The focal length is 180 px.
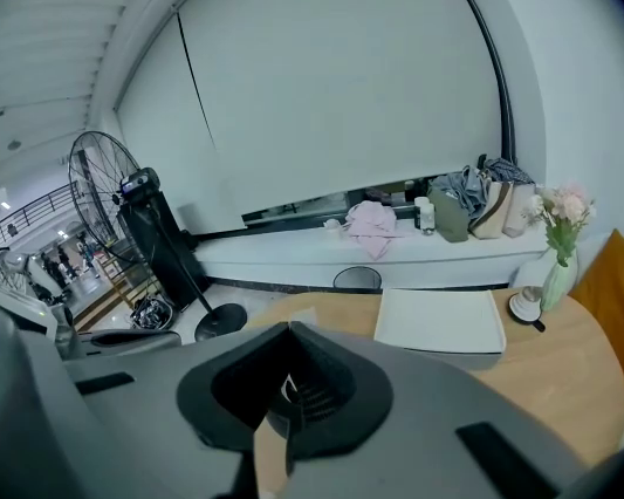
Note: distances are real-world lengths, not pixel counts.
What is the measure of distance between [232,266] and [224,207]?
1.549 feet

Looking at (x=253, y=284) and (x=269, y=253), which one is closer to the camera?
(x=269, y=253)

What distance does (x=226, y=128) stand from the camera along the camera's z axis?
911 millimetres

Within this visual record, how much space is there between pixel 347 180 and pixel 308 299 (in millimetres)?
660

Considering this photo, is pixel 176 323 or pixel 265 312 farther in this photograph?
pixel 176 323

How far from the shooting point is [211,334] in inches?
38.91

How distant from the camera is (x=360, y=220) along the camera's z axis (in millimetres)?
923

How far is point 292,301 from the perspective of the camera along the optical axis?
54.4cm

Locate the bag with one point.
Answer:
[495,211]

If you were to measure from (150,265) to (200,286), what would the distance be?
1.707 feet

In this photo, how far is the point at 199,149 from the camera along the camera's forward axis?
41.17 inches

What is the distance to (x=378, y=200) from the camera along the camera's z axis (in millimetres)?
1089

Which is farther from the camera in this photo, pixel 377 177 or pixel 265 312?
pixel 377 177

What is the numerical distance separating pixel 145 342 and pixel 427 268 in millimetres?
976

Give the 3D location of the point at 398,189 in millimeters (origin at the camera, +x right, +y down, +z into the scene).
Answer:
(587, -399, 1107)

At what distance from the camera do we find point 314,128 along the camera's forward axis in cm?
79.5

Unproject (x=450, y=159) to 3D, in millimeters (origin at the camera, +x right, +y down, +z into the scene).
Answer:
(668, -417, 685)

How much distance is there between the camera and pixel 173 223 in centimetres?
125.0
